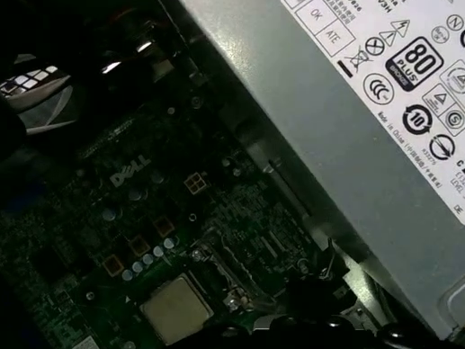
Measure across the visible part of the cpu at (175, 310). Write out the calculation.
Actual size ≈ 3.3 cm
Edge pixels: (153, 327), (201, 293)
Size in pixels = √((201 − 153)² + (327 − 293)²) = 59 px
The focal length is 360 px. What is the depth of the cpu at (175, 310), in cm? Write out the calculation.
Distance from the camera = focal length × actual size ÷ size in pixels = 360 × 3.3 ÷ 59 = 20.1 cm
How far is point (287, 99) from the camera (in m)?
0.081
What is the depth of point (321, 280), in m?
0.213
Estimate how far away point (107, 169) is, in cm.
21.8
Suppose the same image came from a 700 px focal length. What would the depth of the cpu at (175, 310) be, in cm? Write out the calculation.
Distance from the camera = focal length × actual size ÷ size in pixels = 700 × 3.3 ÷ 59 = 39.2 cm
